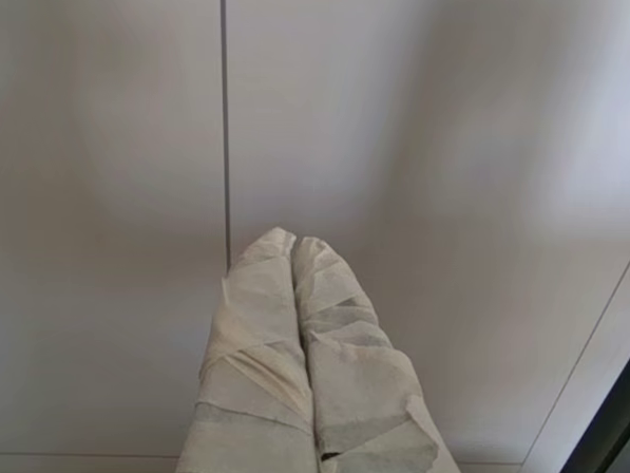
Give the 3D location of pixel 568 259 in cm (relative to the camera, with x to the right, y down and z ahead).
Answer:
(28.3, 2.7, 82.8)

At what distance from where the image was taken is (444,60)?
654 mm

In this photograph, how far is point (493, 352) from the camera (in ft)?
3.030

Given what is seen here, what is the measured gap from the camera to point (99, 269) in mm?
768

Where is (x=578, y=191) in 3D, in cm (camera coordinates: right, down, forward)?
(27.0, -4.5, 76.5)

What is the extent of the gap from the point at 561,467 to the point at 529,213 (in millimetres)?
595

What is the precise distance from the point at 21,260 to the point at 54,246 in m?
0.046

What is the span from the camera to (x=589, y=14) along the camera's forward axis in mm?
643

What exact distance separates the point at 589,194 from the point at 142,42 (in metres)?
0.483

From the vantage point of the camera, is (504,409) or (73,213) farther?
(504,409)

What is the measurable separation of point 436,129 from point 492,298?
0.257 m

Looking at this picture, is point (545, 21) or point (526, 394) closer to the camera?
point (545, 21)

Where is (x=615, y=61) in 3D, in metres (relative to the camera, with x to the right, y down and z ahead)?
(0.266, -0.155, 0.675)

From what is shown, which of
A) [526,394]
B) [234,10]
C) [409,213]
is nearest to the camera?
[234,10]

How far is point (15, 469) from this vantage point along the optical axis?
1.018 m

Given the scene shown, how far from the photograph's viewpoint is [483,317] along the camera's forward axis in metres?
0.879

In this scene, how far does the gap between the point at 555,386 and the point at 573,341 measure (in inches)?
3.78

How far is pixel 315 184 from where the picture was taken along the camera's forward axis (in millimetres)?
726

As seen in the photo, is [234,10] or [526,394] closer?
[234,10]

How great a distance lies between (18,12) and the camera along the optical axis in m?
0.577

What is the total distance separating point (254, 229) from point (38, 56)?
0.272m

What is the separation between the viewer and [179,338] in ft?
2.806

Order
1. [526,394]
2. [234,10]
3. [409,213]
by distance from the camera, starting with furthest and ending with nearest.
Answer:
1. [526,394]
2. [409,213]
3. [234,10]
